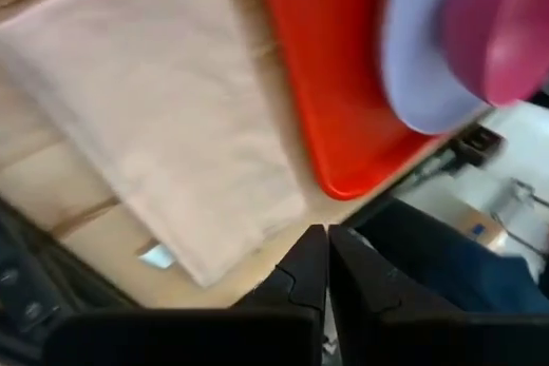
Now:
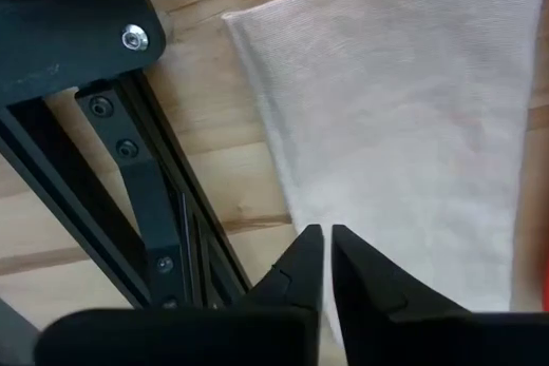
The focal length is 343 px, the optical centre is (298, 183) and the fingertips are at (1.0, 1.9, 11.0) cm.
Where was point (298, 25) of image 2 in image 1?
[55, 31]
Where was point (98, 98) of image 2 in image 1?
out of view
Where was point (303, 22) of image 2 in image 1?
[58, 27]
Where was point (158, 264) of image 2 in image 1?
[0, 279]
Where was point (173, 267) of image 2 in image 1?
[18, 278]
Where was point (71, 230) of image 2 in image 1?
out of view
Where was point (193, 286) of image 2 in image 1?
[54, 292]
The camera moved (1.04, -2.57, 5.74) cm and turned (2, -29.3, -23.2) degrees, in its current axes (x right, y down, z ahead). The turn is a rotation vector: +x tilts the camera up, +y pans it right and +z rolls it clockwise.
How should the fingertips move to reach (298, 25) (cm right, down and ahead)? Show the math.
Match in image 1: (55, 31)
Lens distortion: small, but the parallax is too slight for a reliable depth
Depth by eye ~ 13.8 cm
Right of the camera = (x - centre x) * depth / focal length = (298 - 298) * 13.8 / 343 = 0.0 cm
Down from the camera = (y - centre y) * depth / focal length = (25 - 183) * 13.8 / 343 = -6.4 cm
Offset = (right, down, depth) - fingertips = (0.0, -6.4, 13.8) - (1.0, 1.9, 11.0) = (-1.0, -8.3, 2.8) cm
Between the fingers? no
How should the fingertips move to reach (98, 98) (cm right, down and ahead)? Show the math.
Match in image 1: out of view, so can't triangulate
Depth by eye ~ 13.4 cm
Right of the camera = (x - centre x) * depth / focal length = (98 - 298) * 13.4 / 343 = -7.8 cm
Down from the camera = (y - centre y) * depth / focal length = (98 - 183) * 13.4 / 343 = -3.3 cm
Offset = (right, down, depth) - fingertips = (-7.8, -3.3, 13.4) - (1.0, 1.9, 11.0) = (-8.8, -5.2, 2.4) cm
Between the fingers? no
